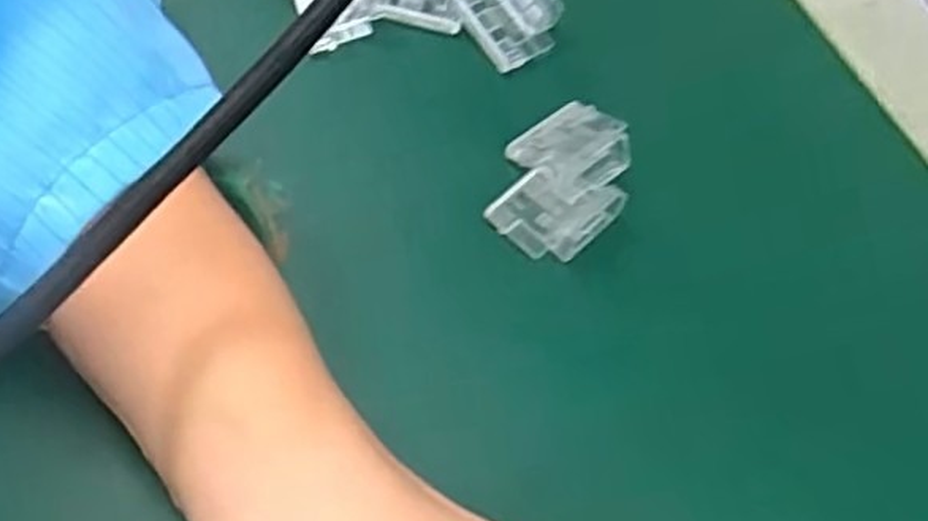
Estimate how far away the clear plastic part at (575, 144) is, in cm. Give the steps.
Opposite edges: (520, 135), (628, 168)
Actual span ~ 3.2 cm
Span in the image = sqrt((628 - 520)**2 + (168 - 135)**2) = 113 px
Focal length ~ 920 px
Depth = focal length * actual span / span in the image = 920 * 3.2 / 113 = 26.1 cm
